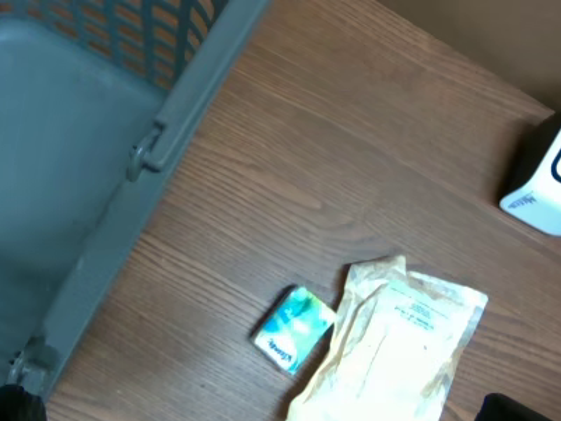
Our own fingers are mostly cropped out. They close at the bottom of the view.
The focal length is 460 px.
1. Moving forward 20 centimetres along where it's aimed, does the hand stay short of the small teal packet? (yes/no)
yes
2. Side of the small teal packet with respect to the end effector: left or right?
right
